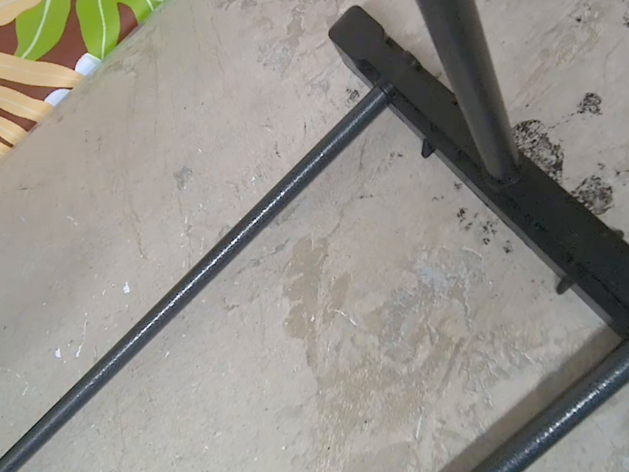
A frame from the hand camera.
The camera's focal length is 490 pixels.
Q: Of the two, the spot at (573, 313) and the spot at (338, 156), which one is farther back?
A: spot at (338, 156)
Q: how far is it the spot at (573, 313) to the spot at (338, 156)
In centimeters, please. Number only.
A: 16.4
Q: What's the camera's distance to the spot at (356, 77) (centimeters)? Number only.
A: 33.0
